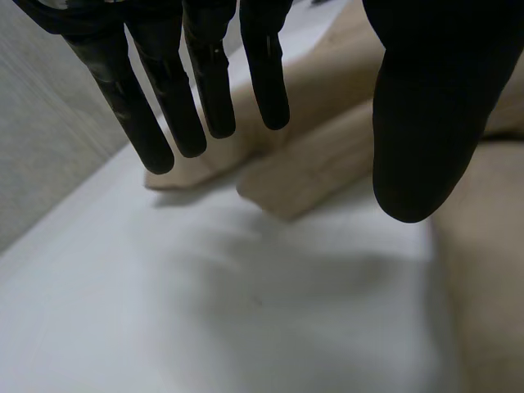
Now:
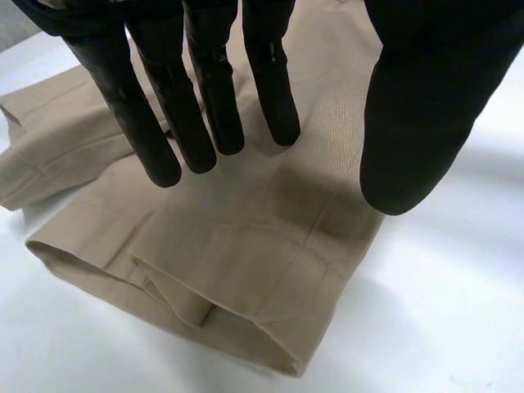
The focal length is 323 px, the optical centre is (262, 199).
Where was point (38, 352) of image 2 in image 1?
out of view
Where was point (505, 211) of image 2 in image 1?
out of view
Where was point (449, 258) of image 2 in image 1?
out of view
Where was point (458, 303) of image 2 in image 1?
out of view
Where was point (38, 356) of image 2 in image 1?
out of view
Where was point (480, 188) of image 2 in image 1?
out of view
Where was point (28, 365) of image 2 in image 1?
out of view
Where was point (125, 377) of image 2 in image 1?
out of view
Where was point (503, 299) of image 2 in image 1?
out of view
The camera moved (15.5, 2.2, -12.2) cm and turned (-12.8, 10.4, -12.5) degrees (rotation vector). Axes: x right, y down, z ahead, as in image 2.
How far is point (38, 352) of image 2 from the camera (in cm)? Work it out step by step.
Match in image 1: out of view, so can't triangulate
Depth by eye ≈ 19.5 cm
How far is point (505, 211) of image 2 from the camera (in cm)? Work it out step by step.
Match in image 1: out of view, so can't triangulate
Depth by eye ≈ 18.8 cm
